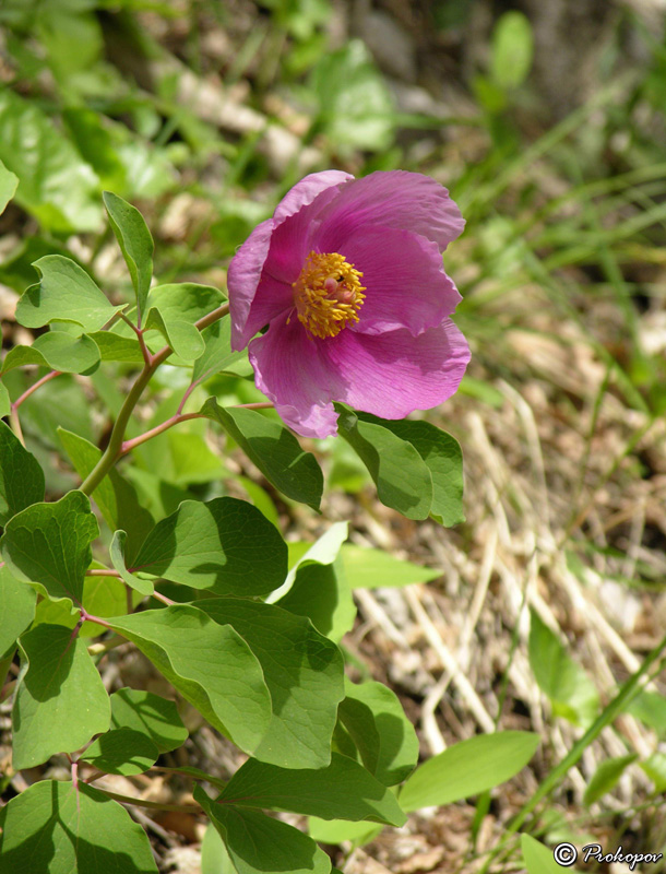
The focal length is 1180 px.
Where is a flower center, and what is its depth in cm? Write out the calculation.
Pixel: (328, 294)
Edge pixels: (324, 338), (330, 252)
Apparent span = sqrt((330 - 324)^2 + (338 - 252)^2) = 86 px
Real span ≈ 3.1 cm
Depth = focal length * real span / apparent span = 1180 * 3.1 / 86 = 42.5 cm
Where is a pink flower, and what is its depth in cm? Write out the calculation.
Pixel: (351, 299)
Edge pixels: (322, 435), (377, 173)
Apparent span = sqrt((377 - 322)^2 + (435 - 173)^2) = 268 px
Real span ≈ 9.8 cm
Depth = focal length * real span / apparent span = 1180 * 9.8 / 268 = 43.1 cm
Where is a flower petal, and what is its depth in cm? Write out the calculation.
Pixel: (391, 209)
Edge pixels: (322, 213), (455, 205)
Apparent span = sqrt((455 - 322)^2 + (213 - 205)^2) = 133 px
Real span ≈ 4.8 cm
Depth = focal length * real span / apparent span = 1180 * 4.8 / 133 = 42.6 cm
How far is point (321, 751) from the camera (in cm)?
38.2
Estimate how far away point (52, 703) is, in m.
0.372
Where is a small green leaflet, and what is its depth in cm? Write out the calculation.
Pixel: (316, 792)
Edge pixels: (228, 783), (396, 803)
Apparent span = sqrt((396 - 228)^2 + (803 - 783)^2) = 169 px
Real span ≈ 5.9 cm
Depth = focal length * real span / apparent span = 1180 * 5.9 / 169 = 41.2 cm
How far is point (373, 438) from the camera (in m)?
0.408
